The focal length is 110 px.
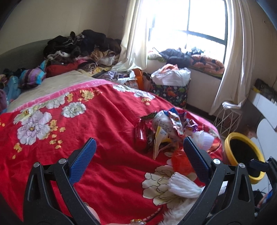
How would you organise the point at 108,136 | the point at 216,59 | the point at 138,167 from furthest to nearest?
the point at 216,59 > the point at 108,136 > the point at 138,167

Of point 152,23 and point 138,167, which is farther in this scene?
point 152,23

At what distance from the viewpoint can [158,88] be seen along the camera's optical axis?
1270 millimetres

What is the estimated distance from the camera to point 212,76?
3.836 feet

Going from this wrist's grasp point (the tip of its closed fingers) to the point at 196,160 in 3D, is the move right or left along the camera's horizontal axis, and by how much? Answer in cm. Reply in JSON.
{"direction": "right", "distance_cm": 5.0}

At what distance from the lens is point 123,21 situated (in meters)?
1.61

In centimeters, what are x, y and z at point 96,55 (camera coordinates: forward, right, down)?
(136.6, -63.3, -81.7)

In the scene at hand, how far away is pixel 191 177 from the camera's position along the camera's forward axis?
0.17 meters

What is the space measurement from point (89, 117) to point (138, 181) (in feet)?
0.84

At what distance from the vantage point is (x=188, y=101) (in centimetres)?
151.8

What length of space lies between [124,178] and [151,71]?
5.782 ft

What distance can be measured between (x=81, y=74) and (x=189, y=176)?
123.4 cm

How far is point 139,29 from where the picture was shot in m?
1.42

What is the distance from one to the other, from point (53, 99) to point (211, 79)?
166.7 cm

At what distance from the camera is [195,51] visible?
1308mm

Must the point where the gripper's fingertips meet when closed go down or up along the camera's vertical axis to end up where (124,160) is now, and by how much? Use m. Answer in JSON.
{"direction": "down", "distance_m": 0.072}

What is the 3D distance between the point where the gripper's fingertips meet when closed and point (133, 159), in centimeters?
10.7

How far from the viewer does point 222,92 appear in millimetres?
1025

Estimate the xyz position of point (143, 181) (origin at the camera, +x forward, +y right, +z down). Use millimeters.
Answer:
(173, 10, 136)

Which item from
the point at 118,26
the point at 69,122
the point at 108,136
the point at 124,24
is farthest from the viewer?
the point at 118,26

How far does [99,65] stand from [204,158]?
1.79 meters

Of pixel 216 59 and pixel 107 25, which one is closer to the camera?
pixel 216 59

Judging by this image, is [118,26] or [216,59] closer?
[216,59]

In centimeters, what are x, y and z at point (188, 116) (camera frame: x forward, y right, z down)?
(39.0, 19.7, 2.4)

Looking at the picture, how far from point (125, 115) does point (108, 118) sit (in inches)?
2.64

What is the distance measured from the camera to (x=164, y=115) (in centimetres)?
26.9

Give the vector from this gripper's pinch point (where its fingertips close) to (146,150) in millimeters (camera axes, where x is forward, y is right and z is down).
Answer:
(102, 18, 59)
